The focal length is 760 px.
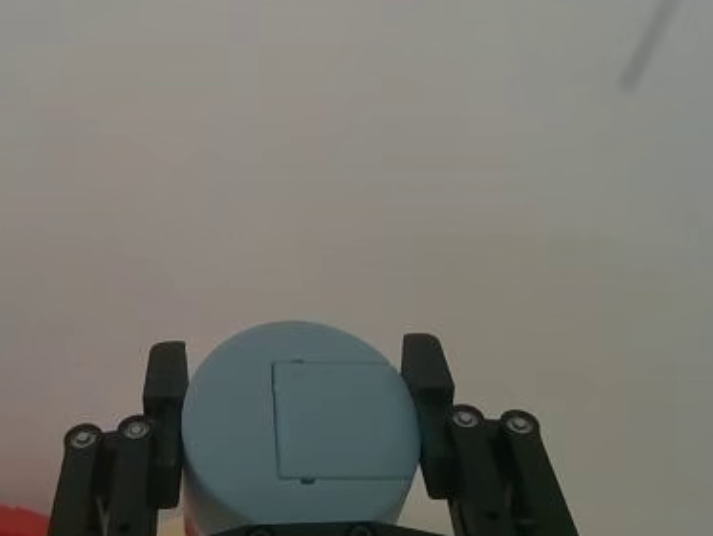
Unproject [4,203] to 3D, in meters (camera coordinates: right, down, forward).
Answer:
(-0.190, -0.034, 0.387)

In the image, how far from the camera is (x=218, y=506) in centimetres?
13.8

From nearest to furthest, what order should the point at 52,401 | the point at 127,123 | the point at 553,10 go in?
the point at 553,10 → the point at 127,123 → the point at 52,401

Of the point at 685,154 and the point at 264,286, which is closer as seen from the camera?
the point at 685,154

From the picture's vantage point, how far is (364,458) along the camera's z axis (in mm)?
145

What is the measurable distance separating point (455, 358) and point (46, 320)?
0.23 meters

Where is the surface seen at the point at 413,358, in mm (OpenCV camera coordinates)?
(11, 19, 163)

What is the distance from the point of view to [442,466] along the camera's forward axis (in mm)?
149

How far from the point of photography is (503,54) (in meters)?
0.34

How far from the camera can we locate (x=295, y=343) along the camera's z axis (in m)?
0.16

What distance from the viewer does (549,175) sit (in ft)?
1.20

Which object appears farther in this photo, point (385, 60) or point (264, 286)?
point (264, 286)

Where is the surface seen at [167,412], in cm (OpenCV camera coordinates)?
(-3.8, 2.9, 15.1)

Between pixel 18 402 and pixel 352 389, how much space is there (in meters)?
0.35

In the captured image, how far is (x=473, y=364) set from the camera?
40.4cm

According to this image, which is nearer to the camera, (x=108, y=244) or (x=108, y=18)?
(x=108, y=18)

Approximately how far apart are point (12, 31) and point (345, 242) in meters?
0.20

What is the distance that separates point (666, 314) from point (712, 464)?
87mm

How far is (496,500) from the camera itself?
0.457ft

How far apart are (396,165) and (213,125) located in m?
0.09

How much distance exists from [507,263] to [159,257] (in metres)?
0.18

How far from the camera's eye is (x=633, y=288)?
38.4cm

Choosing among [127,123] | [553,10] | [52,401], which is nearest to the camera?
[553,10]
